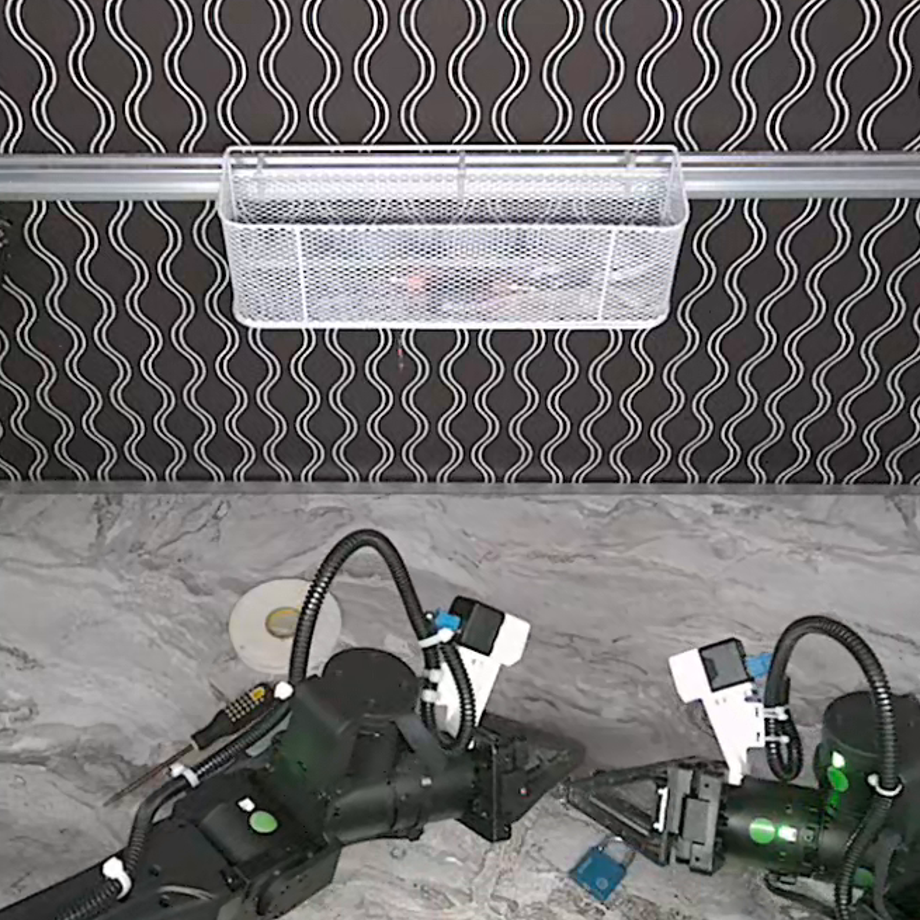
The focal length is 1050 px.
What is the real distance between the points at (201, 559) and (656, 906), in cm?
59.8
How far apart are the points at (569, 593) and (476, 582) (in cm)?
10.3
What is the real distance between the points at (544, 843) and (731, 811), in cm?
32.3
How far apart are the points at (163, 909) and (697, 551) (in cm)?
80.8
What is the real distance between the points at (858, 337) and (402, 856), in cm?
71.7
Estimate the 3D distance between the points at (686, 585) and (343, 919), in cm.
52.3
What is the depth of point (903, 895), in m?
0.60
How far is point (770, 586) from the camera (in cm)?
114.1
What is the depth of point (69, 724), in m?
1.02
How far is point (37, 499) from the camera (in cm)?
122.2
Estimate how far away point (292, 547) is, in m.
1.17
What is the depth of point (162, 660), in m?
1.07
